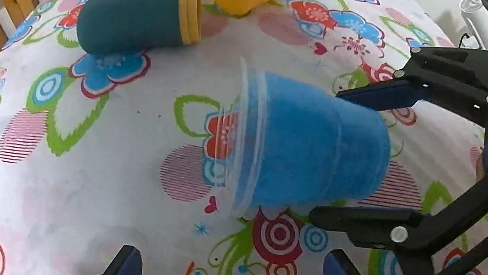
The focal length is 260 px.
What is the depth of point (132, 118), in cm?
17.9
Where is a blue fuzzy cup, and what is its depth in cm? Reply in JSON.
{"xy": [303, 146], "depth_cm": 10.2}
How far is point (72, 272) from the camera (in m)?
0.130
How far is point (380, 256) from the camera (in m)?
0.140
